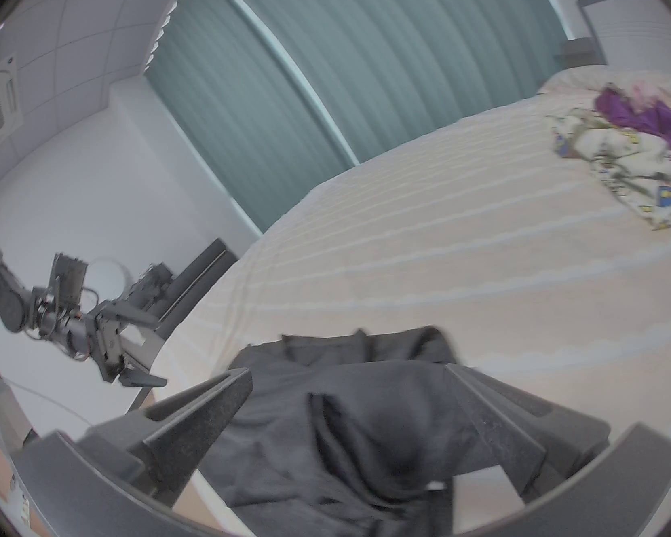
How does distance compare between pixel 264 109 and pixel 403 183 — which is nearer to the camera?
pixel 403 183

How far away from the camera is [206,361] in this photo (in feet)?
1.262

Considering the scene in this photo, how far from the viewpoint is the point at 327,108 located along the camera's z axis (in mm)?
1283

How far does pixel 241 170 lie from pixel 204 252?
93.6cm

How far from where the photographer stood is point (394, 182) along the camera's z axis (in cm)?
57.4

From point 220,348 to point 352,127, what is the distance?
154.9cm

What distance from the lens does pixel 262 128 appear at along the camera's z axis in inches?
60.97

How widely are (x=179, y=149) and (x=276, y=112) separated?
4.396 feet

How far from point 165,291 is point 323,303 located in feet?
6.839

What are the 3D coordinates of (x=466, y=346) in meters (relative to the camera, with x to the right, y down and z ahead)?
(0.108, 0.065, 0.150)

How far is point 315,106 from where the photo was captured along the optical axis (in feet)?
4.260

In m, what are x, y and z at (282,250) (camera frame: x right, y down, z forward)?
(-0.168, -0.058, 0.655)

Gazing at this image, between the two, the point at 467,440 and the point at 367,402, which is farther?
the point at 367,402

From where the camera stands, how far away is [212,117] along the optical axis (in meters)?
1.597

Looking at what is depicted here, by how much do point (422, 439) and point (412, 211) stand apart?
0.357 metres

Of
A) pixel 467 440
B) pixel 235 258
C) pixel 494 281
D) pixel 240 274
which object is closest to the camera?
pixel 467 440

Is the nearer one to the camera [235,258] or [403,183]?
[403,183]

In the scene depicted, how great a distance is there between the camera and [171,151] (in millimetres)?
1758

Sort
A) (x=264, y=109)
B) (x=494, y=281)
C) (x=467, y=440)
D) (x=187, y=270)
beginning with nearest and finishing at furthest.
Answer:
(x=467, y=440) < (x=494, y=281) < (x=264, y=109) < (x=187, y=270)

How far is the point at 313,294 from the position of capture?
0.353 m

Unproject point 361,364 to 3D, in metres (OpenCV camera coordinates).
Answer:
(0.021, 0.078, 0.160)

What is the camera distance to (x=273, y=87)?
4.166ft

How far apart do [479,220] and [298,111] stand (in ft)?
5.458
